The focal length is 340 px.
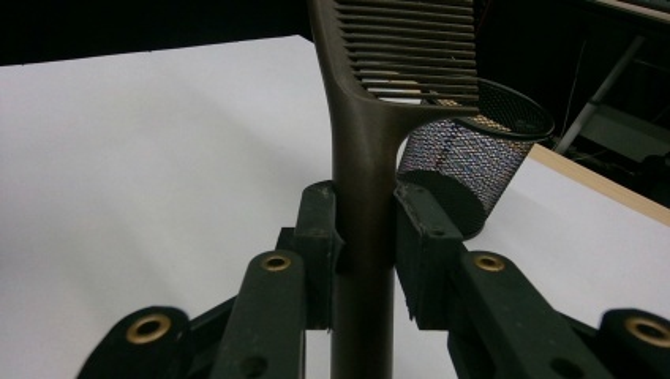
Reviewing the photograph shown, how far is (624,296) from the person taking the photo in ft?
0.820

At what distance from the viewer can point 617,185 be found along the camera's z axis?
415 mm

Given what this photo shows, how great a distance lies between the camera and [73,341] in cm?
16.7

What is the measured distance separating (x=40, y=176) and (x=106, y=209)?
0.062 m

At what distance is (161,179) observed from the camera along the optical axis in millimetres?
263

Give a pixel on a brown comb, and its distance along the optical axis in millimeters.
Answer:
(372,142), 83 millimeters

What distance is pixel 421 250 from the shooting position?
0.218ft

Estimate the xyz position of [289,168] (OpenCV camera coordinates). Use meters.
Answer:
(-0.039, -0.018, 0.301)

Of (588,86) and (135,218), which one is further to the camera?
(588,86)

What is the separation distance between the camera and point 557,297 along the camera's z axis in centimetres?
23.9

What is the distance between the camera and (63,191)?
23.8cm

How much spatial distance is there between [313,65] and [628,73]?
161.9 cm

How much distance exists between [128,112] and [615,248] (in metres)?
0.450

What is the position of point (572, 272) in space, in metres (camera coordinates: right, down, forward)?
(0.182, 0.064, 0.260)

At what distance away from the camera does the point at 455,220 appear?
0.837ft

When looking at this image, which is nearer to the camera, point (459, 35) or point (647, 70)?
point (459, 35)

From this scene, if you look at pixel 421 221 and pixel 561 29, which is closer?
pixel 421 221

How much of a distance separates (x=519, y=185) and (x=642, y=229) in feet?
0.367
